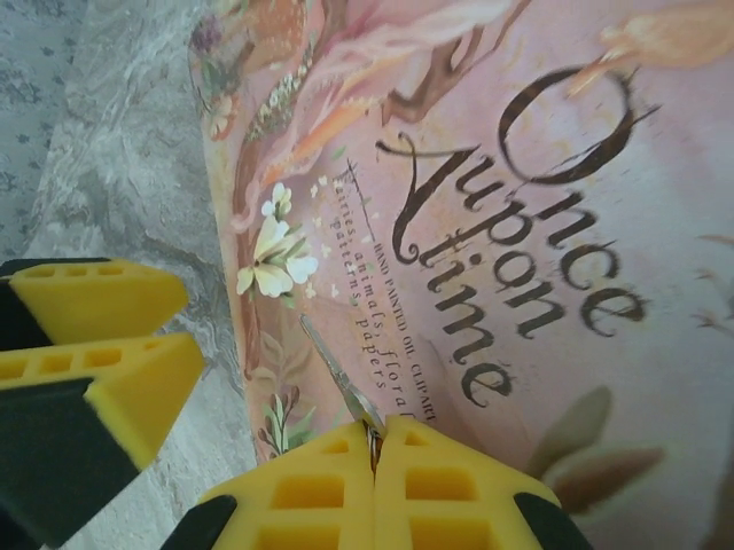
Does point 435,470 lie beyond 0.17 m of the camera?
nope
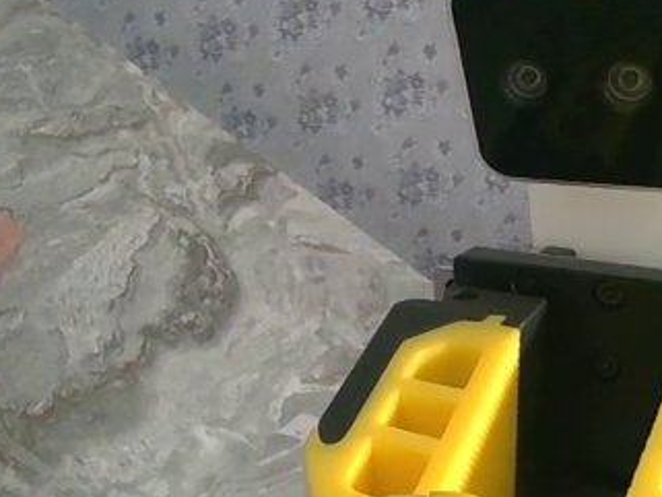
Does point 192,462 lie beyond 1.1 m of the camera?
nope
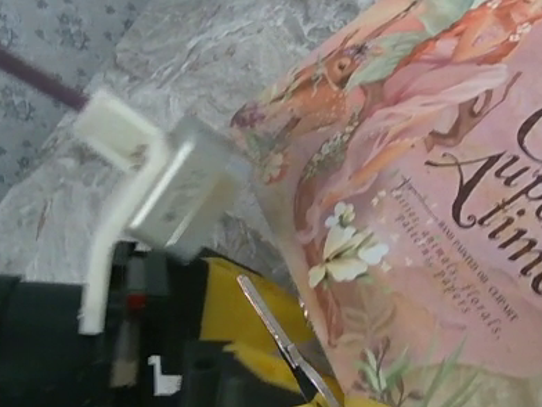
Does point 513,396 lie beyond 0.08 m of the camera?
yep
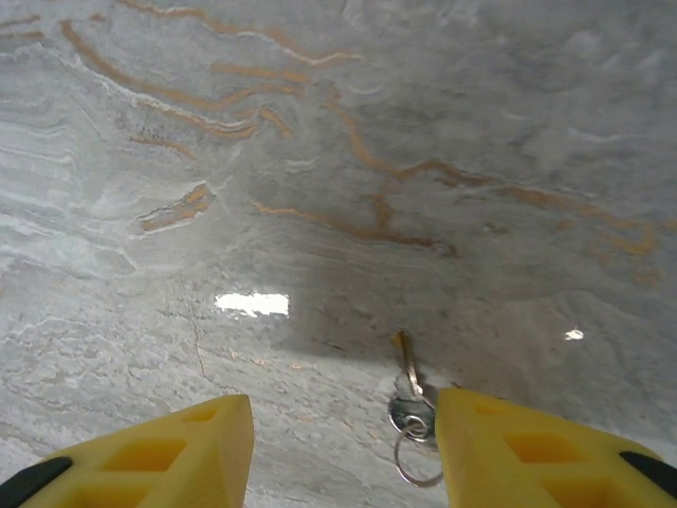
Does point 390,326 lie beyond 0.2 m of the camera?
nope
